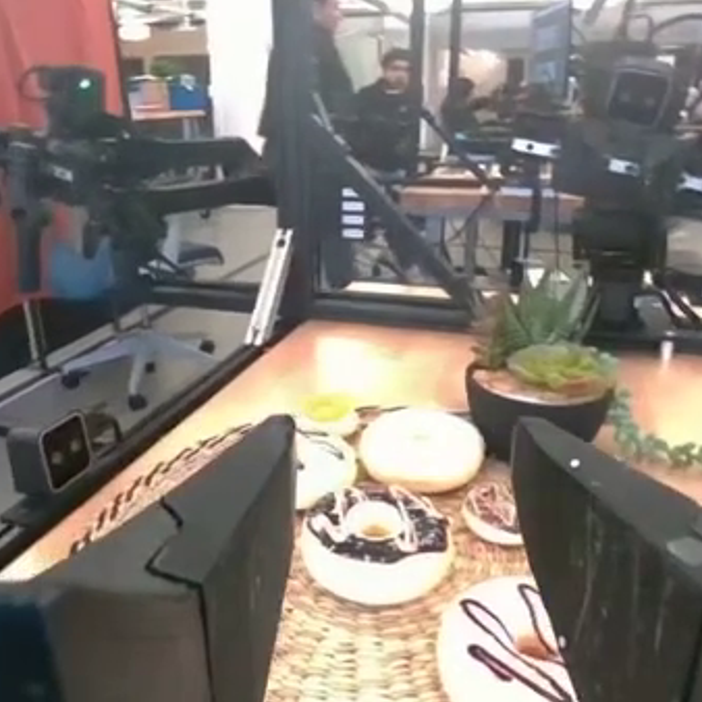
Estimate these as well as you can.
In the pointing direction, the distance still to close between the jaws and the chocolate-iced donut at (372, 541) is 0.193m.
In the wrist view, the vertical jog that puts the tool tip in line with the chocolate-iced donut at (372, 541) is 0.158m down.
